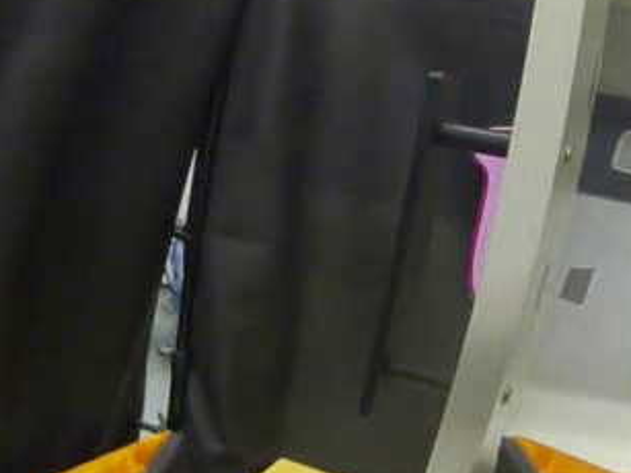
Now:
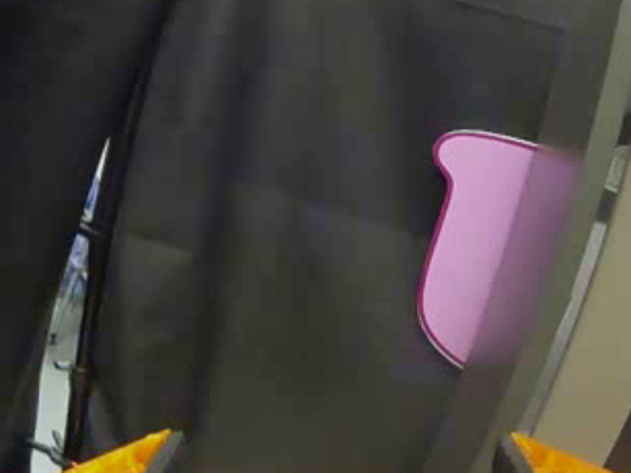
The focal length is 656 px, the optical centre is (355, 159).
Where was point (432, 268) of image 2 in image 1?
[476, 254]
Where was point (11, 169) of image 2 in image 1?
[111, 182]
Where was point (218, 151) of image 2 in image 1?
[289, 159]
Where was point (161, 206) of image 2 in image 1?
[242, 210]
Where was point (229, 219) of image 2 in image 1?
[302, 217]
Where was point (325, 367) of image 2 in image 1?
[393, 343]
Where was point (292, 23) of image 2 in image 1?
[343, 46]
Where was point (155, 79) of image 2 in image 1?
[229, 102]
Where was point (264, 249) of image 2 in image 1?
[334, 242]
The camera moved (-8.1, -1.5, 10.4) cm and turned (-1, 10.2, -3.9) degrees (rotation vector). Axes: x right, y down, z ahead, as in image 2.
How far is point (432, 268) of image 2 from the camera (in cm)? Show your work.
Same point in image 1: (476, 254)
Lens distortion: too large to triangulate
Depth by eye ≈ 69.8 cm
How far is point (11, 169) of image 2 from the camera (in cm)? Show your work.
Same point in image 1: (111, 182)
Lens distortion: too large to triangulate
Depth by eye ≈ 49.0 cm
